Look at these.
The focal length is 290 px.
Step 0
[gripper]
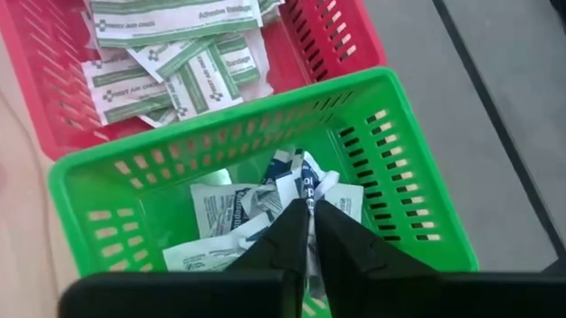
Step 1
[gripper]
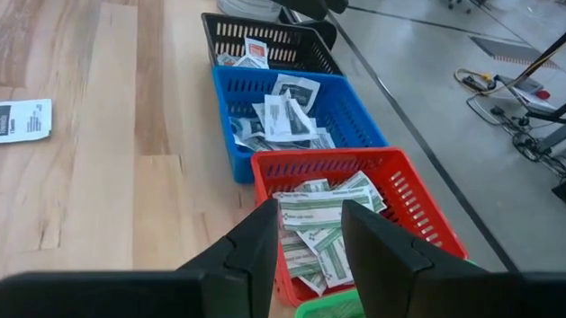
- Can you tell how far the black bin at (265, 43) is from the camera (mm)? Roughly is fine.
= 388
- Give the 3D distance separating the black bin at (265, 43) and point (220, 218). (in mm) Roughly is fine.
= 252
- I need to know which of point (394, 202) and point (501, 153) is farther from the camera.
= point (501, 153)
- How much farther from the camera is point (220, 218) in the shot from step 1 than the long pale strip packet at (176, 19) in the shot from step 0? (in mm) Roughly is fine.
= 91
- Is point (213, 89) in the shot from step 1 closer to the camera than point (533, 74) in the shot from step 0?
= yes
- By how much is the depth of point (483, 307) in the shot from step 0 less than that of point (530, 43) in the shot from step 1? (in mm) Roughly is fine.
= 4097
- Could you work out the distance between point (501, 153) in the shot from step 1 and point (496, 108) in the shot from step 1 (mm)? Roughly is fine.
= 673
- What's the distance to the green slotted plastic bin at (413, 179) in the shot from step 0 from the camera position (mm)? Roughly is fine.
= 151
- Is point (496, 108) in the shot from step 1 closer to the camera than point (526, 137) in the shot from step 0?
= no
